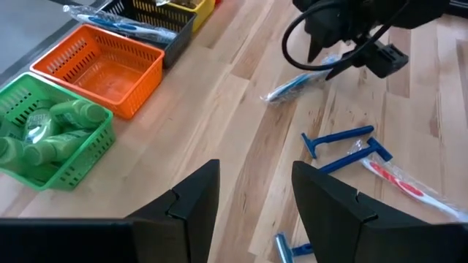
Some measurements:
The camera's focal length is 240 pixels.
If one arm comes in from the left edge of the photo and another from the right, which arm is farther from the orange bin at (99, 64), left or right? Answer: right
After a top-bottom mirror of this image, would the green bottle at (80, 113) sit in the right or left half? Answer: left
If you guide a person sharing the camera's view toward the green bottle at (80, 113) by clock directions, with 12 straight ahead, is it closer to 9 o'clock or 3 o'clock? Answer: 9 o'clock
